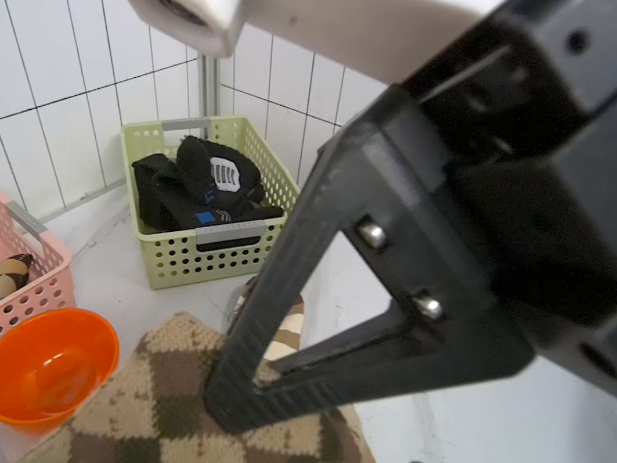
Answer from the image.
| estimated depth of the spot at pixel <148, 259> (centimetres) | 41.4 |
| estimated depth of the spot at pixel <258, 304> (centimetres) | 9.8 |
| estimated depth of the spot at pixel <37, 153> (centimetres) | 50.4 |
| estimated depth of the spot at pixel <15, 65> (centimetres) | 44.4 |
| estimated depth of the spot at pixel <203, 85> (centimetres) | 74.3 |
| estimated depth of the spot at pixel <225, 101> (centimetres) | 75.9 |
